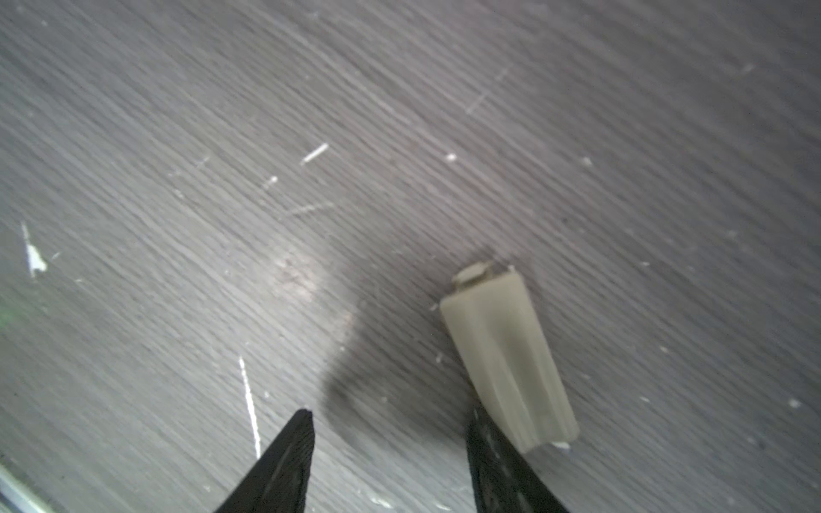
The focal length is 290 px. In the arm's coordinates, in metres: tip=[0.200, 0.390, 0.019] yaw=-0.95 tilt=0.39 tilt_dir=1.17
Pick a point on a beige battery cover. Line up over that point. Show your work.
Beige battery cover: pixel (520, 407)
Spot straight below the gripper: (391, 411)
Offset right in the picture ~ 0.042 m
Offset up in the picture ~ 0.008 m
Picture right, in the arm's axes = (cos(yaw), sin(yaw)) = (cos(-0.95), sin(-0.95)) = (0.582, -0.813)
Picture up, in the arm's axes = (-sin(yaw), cos(yaw)) = (0.813, 0.582)
Move = offset right * picture right + offset up * picture up = 0.042 * (0.582, -0.813) + 0.008 * (0.813, 0.582) = (0.031, -0.029) m
Target = tip + move = (0.200, 0.390) + (0.031, -0.029) = (0.231, 0.361) m
Length of the move = sqrt(0.031**2 + (-0.029)**2) = 0.042 m
Already lined up (within 0.02 m)? 0.042 >= 0.02, so no
